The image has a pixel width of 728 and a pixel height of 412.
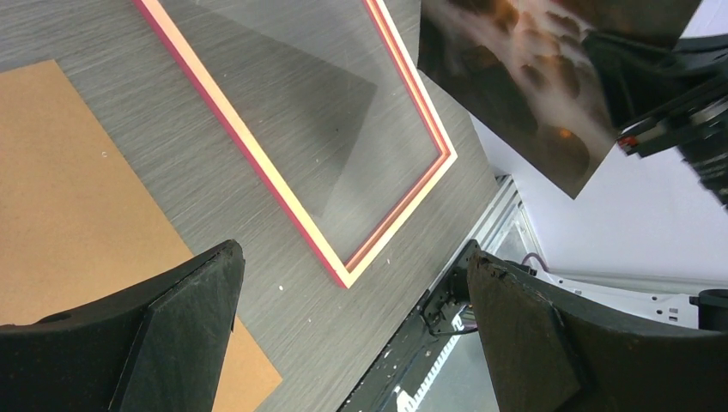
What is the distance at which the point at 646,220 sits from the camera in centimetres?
71.5

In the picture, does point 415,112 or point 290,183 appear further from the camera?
point 415,112

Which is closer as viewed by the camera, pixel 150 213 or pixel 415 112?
pixel 150 213

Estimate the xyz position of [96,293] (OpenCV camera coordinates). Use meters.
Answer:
(-0.246, 0.079, 0.337)

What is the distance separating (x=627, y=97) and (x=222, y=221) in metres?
0.40

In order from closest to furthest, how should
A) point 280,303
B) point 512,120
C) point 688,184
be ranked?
point 512,120
point 280,303
point 688,184

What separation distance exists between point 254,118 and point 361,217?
206 mm

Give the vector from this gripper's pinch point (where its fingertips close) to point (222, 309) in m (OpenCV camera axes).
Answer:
(-0.044, 0.016, -0.027)

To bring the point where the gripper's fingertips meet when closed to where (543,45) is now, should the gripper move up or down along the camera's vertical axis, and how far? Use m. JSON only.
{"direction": "up", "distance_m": 0.167}

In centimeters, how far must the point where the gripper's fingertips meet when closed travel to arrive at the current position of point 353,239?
38.9

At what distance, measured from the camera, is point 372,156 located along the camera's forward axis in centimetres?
57.2

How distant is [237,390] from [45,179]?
0.28 meters

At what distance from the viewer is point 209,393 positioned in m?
0.11

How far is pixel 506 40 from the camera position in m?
0.37

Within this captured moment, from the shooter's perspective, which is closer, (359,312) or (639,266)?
(359,312)

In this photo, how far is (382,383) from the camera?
56.0 cm

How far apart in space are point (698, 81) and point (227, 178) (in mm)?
416

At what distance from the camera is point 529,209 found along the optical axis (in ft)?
2.84

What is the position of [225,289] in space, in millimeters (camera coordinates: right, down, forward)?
(-47, 28, 126)

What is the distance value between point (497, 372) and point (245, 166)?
1.264ft

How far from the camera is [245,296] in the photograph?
1.414ft

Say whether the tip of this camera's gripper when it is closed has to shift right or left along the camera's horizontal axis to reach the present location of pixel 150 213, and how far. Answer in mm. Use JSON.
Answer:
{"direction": "left", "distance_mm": 211}

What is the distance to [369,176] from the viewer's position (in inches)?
22.30

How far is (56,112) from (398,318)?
19.57 inches

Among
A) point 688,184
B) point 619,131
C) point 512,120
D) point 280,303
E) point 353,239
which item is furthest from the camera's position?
point 688,184

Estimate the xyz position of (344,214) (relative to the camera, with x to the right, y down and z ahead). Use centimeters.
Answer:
(-2.8, 1.0, 53.1)

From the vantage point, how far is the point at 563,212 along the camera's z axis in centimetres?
81.5
